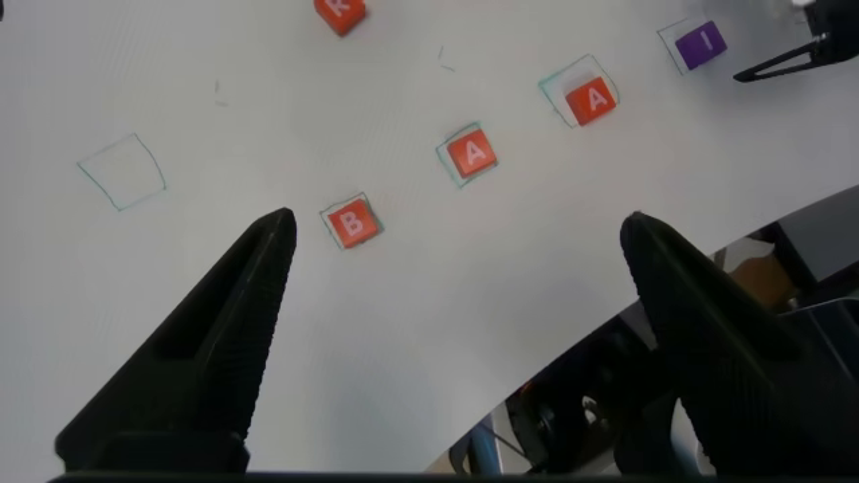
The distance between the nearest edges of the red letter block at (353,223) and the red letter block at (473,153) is 7.8cm.
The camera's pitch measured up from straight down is 7°.
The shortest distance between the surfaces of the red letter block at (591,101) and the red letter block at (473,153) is 8.3cm.
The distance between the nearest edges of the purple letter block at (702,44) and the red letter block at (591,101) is 8.5cm.
